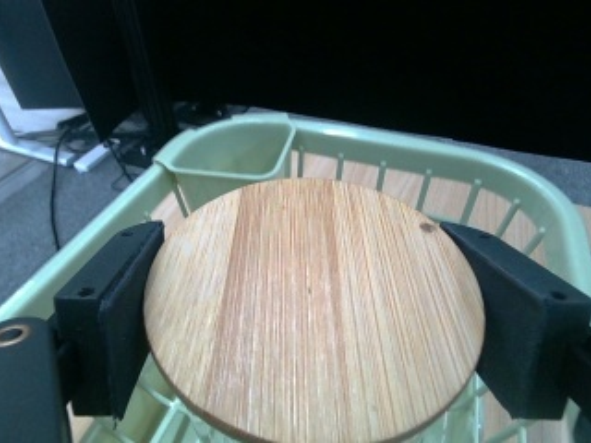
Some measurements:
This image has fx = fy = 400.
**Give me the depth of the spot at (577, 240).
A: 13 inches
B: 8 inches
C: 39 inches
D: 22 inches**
B

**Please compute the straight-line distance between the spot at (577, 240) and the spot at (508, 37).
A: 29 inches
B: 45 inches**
B

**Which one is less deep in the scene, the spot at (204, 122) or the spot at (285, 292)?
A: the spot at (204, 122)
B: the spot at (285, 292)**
B

